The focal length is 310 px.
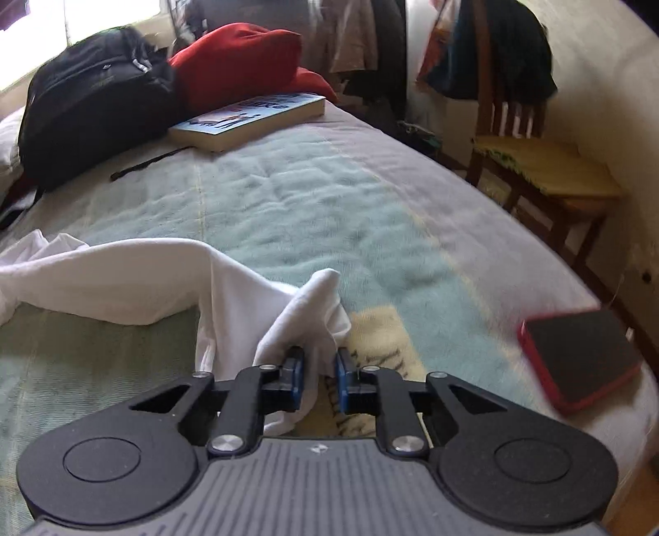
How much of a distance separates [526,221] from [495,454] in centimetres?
134.0

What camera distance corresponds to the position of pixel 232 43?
54.0 cm

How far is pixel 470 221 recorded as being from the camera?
0.270m

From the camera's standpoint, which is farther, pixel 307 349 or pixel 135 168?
pixel 135 168

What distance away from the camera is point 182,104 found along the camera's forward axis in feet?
1.606

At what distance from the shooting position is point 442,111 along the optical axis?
1430 mm

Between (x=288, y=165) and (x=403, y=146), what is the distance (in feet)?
0.648

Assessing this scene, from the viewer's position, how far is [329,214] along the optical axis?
268 mm

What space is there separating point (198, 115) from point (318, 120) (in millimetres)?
272

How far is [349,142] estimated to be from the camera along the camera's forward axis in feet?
1.353

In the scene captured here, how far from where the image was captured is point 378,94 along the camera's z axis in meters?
1.544

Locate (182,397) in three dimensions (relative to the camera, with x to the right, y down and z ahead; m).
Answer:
(-0.037, 0.030, 0.073)

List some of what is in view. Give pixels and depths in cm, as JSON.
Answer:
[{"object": "white long-sleeved shirt", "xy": [135, 280], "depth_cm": 16.9}]

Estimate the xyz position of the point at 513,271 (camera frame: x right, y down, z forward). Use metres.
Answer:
(0.163, -0.011, 0.221)

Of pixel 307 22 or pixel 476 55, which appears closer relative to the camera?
pixel 476 55

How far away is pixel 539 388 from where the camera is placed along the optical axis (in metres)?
0.142

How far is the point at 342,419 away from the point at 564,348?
157 mm

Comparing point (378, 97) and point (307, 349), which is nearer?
point (307, 349)
